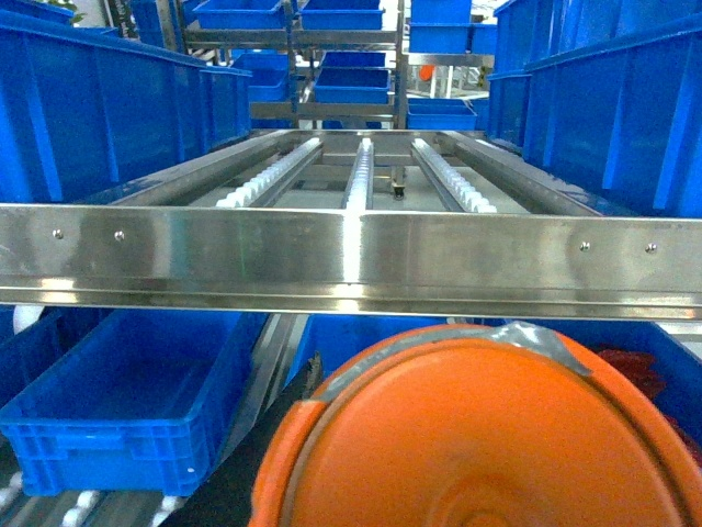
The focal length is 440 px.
[request] How much distance lies between the round orange cap at pixel column 483, row 440 and the point at column 201, row 423, point to point in cm?
[reply] 77.5
[request] distance from camera to the round orange cap at pixel column 483, row 440 in cm?
[reply] 7.4
[request] Give me the range from the camera to the point at column 533, row 81. Measure in cm.
[reply] 75.1
[request] closest to cam between the point at column 615, row 401 and the point at column 684, row 381?
[reply] point at column 615, row 401
[request] The point at column 679, row 396 and the point at column 19, row 481: which of them is farther from the lens?
[reply] point at column 679, row 396
[request] The point at column 615, row 401 is how far from the point at column 19, row 481 in cm?
[reply] 102.7
[request] Estimate depth: the point at column 61, row 239. Measure in cm.
[reply] 38.5
